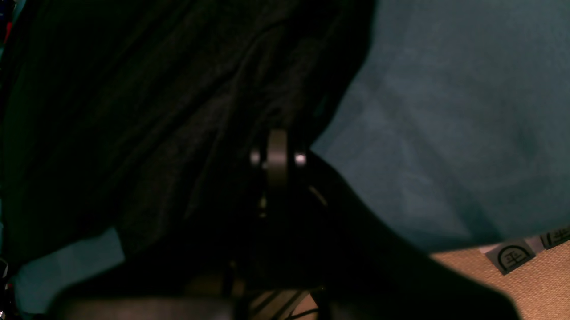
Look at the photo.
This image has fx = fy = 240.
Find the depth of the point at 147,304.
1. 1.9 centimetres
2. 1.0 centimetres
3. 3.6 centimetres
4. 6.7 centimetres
3

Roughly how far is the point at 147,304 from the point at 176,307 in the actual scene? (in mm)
4 millimetres

